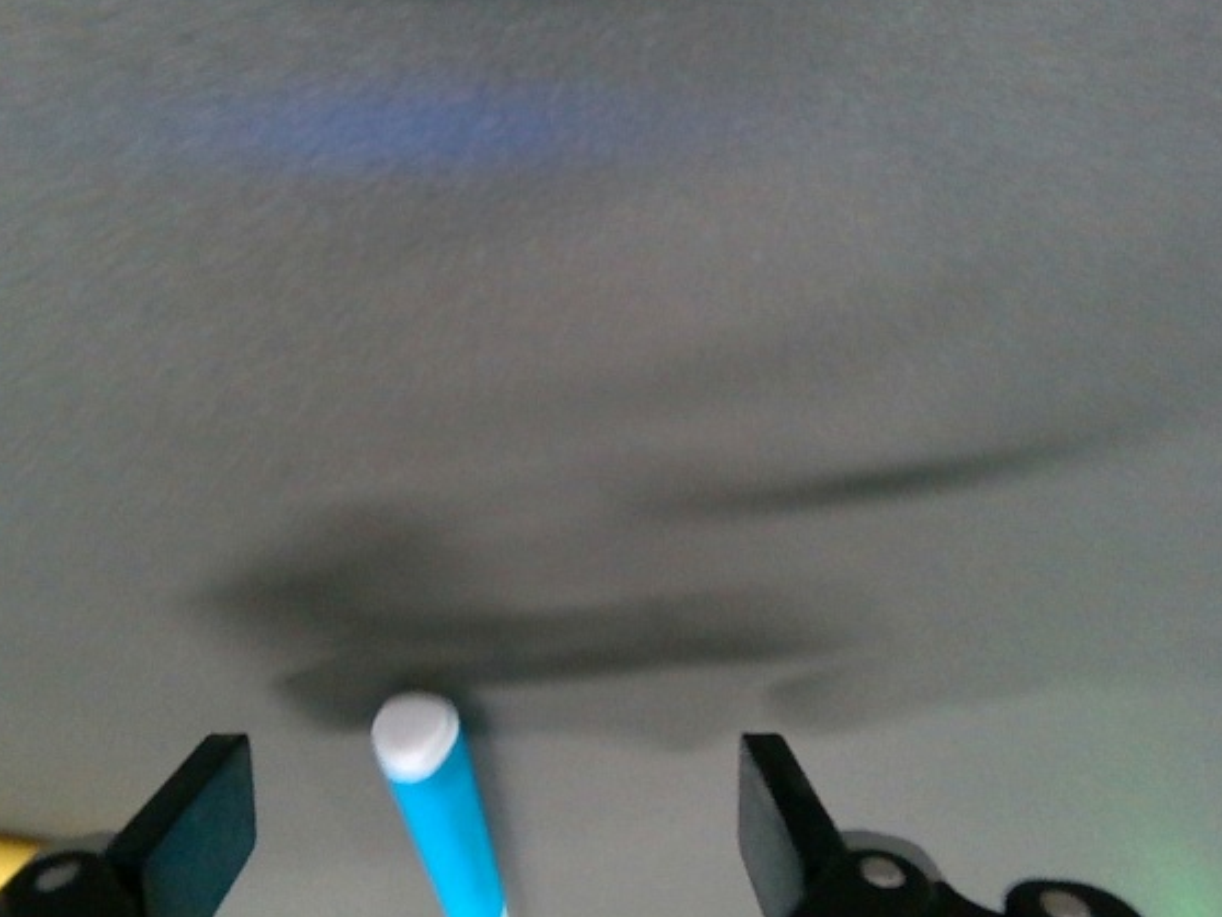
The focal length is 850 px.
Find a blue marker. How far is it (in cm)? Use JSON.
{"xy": [420, 738], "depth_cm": 14.1}
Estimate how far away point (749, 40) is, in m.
0.073
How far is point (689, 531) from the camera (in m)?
0.118
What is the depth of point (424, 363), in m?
0.098
